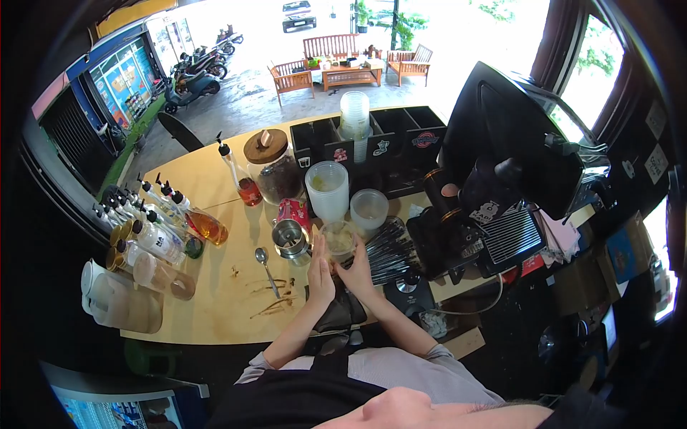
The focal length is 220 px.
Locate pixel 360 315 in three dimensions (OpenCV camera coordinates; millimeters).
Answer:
(31, 238, 519)

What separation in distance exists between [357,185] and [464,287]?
1.503ft

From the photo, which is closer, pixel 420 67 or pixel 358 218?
pixel 358 218

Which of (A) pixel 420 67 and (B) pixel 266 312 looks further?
(A) pixel 420 67

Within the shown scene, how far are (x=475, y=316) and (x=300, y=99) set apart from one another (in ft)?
12.460

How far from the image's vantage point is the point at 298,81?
2.967 metres

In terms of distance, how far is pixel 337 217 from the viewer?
561 millimetres

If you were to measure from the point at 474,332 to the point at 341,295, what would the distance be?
3.411ft

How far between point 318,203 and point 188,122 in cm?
476.1

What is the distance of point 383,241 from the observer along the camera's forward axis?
59.6cm

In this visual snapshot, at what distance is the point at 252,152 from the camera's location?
1.679 ft

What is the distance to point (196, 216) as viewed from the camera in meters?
0.510

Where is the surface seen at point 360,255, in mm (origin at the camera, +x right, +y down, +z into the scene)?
(28, 75, 490)

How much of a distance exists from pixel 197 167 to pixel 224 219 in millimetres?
405

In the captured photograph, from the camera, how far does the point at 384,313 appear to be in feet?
1.425

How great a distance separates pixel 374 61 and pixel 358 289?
3730mm

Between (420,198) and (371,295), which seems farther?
(420,198)

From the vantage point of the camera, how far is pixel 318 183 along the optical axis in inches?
20.38

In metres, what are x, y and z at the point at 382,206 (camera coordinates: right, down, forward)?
(0.083, -0.035, 0.524)

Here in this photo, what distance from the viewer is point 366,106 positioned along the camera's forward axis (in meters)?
0.455

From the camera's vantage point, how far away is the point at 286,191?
2.112ft

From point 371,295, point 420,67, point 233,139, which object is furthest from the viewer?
point 420,67

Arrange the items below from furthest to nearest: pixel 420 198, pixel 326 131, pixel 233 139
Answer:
pixel 233 139 > pixel 420 198 > pixel 326 131
